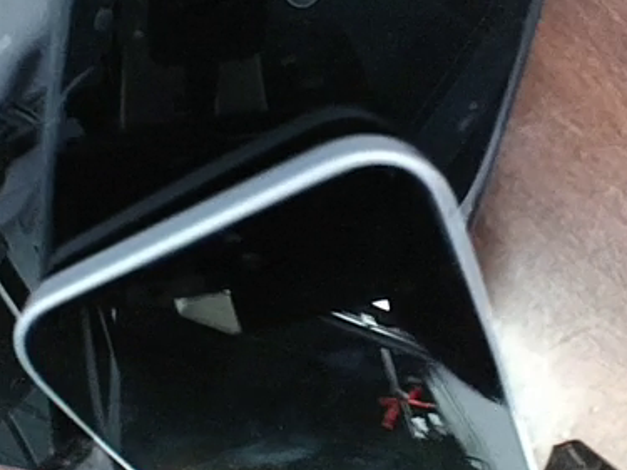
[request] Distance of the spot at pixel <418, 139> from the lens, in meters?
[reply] 0.094 m
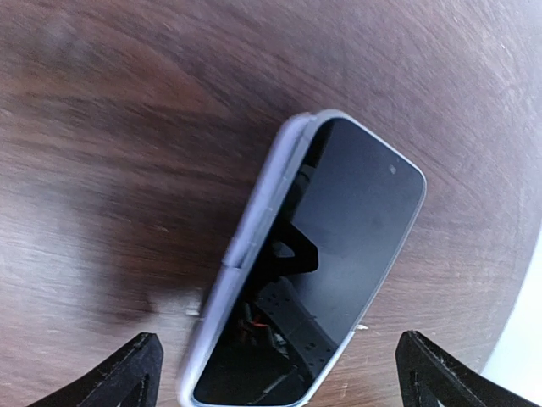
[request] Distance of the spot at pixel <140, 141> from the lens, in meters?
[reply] 0.094 m
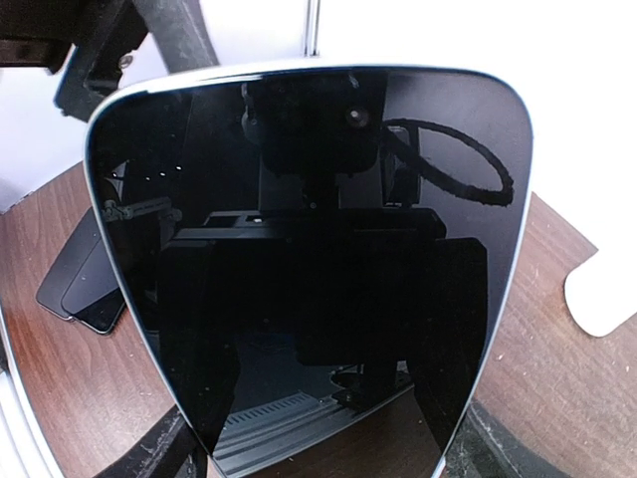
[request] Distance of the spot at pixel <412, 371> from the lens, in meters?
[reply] 0.067 m
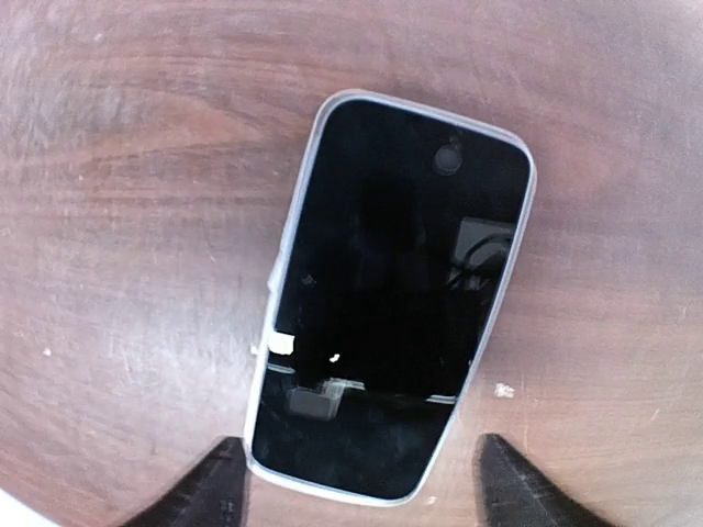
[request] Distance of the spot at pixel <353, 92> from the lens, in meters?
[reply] 0.128 m
